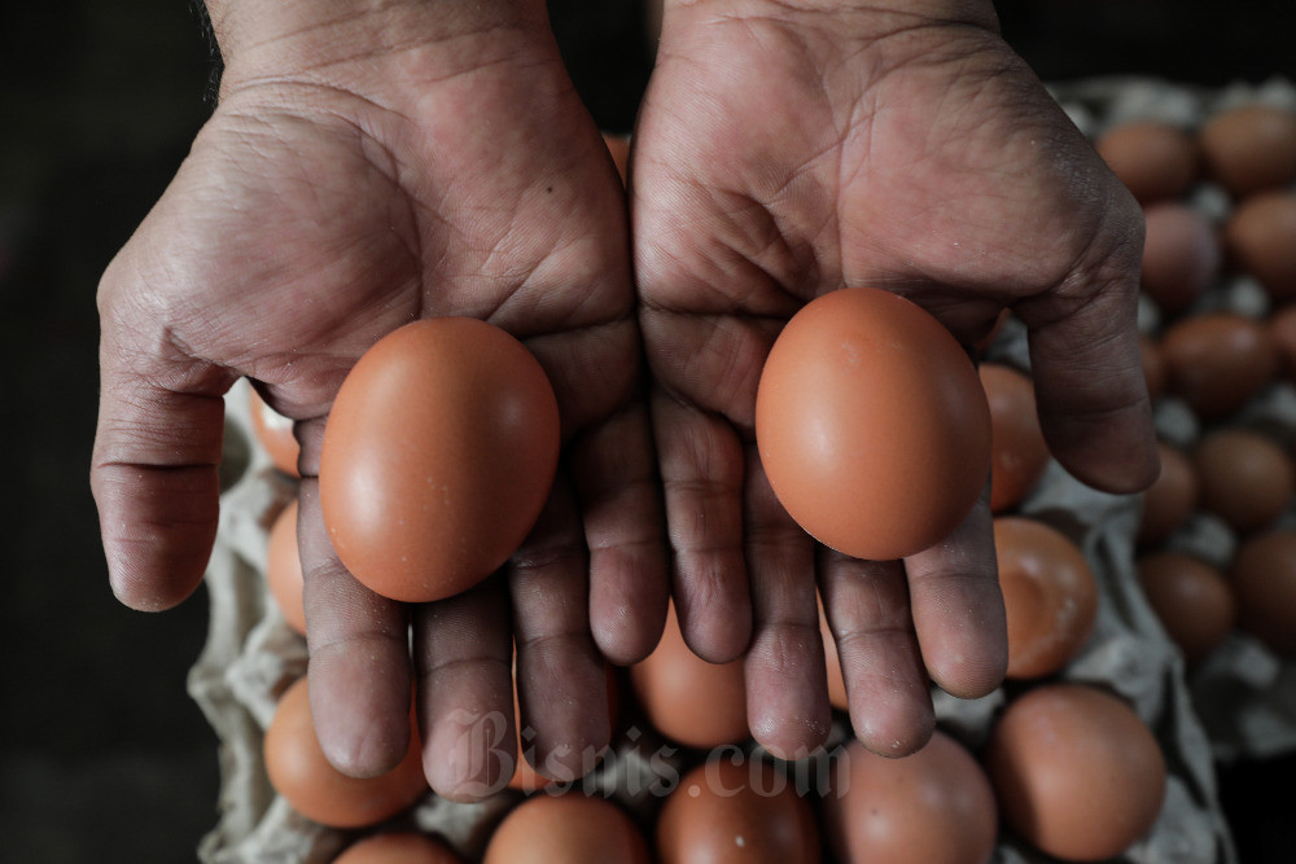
Operator: Hey, how wide's the eggshell located at column 437, row 457? Give it in millimeters.
Robot: Probably around 46 mm.
Operator: Which has the larger distance to the camera, the speckled eggshell located at column 1042, row 595 or the eggshell located at column 437, row 457?
Robot: My answer is the speckled eggshell.
Operator: What is the true 3D distance from the speckled eggshell located at column 1042, row 595 to the eggshell located at column 437, row 457? Give it in millimeters.
Robot: That's roughly 163 mm.
